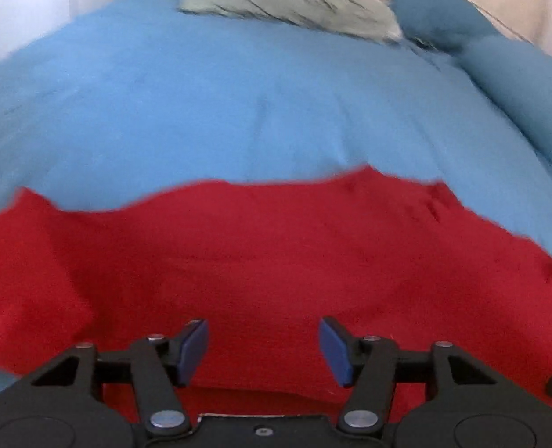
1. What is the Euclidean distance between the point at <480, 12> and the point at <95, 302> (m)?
The distance of the point at <480, 12> from the point at <95, 302> is about 1.540 metres.
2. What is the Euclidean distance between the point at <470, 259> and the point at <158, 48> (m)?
The distance of the point at <470, 259> from the point at <158, 48> is about 0.591 metres.
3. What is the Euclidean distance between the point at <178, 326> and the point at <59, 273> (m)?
The distance of the point at <178, 326> from the point at <59, 273> is about 0.093 metres.
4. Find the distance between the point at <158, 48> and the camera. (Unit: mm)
The z-distance from the camera to the point at <158, 48> is 517 millimetres.
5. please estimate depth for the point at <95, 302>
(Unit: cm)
The depth of the point at <95, 302> is 17.7 centimetres.
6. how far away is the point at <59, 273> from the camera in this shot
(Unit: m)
In camera coordinates, the point at <59, 273> has a depth of 0.182 metres.
